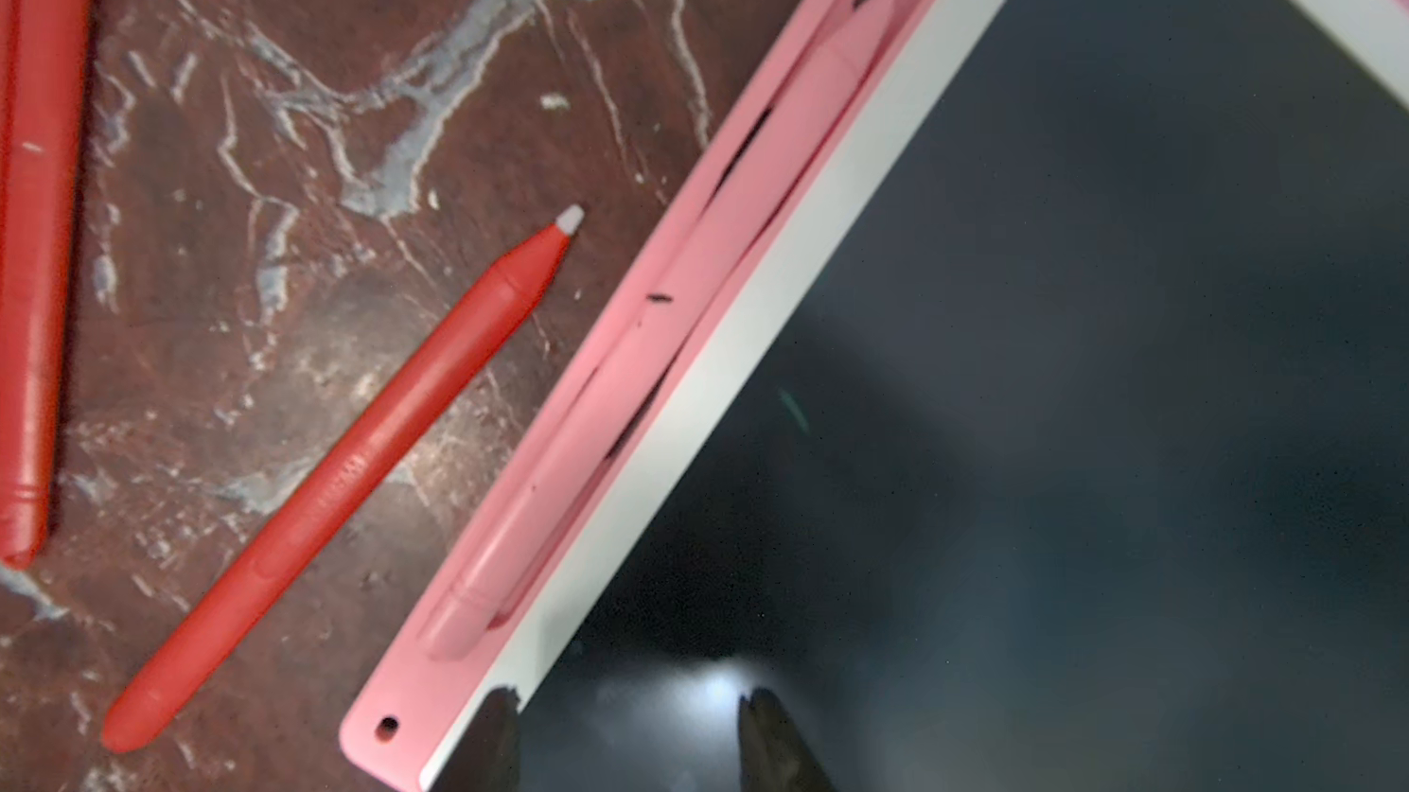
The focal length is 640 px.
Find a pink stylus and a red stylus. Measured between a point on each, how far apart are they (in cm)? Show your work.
Pink stylus: pixel (822, 90), depth: about 9.4 cm
Red stylus: pixel (501, 299), depth: about 9.9 cm
Offset across the image: about 5.6 cm
Depth offset = 9.9 - 9.4 = 0.5 cm
Total distance = sqrt(offset across the image^2 + depth offset^2) = sqrt(5.6^2 + 0.5^2) = 5.6 cm
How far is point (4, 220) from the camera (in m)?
0.097
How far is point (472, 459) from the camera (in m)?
0.107
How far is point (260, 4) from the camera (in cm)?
9.5
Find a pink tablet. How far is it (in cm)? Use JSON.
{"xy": [1043, 429], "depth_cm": 10.3}
